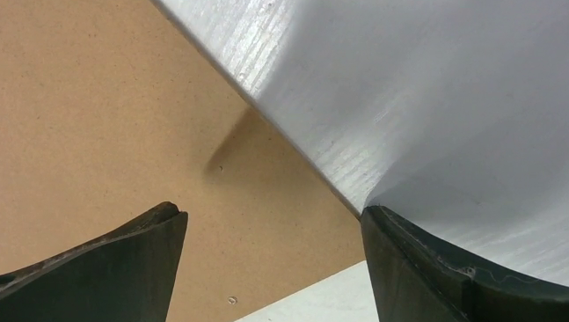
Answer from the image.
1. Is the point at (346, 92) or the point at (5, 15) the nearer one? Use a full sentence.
Checking the point at (346, 92) against the point at (5, 15), the one with less depth is the point at (346, 92).
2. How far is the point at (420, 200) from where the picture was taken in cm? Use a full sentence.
The range from the camera to the point at (420, 200) is 14.0 cm.
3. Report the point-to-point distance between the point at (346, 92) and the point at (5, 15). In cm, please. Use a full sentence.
As the crow flies, the point at (346, 92) to the point at (5, 15) is 14.5 cm.
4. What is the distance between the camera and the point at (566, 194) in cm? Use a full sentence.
From the viewpoint of this photo, the point at (566, 194) is 12.2 cm away.
